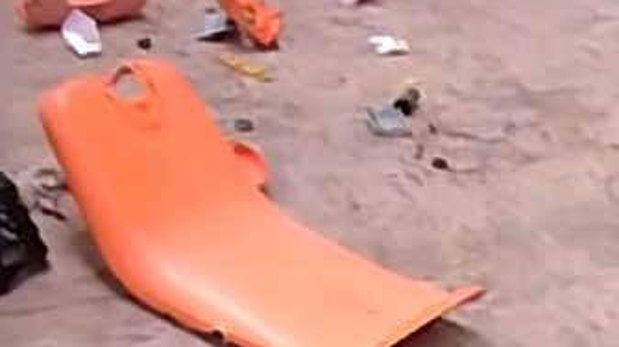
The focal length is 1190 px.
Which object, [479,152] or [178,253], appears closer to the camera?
[178,253]

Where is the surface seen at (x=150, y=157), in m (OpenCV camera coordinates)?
(-0.229, -0.023, 1.706)

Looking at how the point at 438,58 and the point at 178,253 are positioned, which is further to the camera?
the point at 438,58

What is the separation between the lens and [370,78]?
2.62 meters

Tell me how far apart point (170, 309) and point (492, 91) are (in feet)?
3.96

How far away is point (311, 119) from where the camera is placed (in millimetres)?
2396

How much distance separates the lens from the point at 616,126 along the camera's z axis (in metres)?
2.53

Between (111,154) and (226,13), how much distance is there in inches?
38.96

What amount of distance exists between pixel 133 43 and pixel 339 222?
0.82 meters

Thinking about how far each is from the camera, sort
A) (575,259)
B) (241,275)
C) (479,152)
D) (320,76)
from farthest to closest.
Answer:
(320,76), (479,152), (575,259), (241,275)

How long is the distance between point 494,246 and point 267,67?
696 millimetres

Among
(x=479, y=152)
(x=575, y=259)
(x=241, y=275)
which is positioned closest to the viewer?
(x=241, y=275)

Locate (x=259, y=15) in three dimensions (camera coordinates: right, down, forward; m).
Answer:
(-0.114, -0.359, 2.718)

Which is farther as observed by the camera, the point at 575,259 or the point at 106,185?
the point at 575,259

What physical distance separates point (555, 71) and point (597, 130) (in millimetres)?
254

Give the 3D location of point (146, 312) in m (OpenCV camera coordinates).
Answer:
(-0.227, 0.195, 1.645)

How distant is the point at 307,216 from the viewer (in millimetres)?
2081

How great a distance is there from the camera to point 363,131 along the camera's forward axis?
2.37m

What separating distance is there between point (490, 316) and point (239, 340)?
443mm

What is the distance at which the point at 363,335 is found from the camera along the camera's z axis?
5.168 feet

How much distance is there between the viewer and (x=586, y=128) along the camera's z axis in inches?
98.04

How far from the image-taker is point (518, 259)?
6.637 feet

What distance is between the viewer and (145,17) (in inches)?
105.67
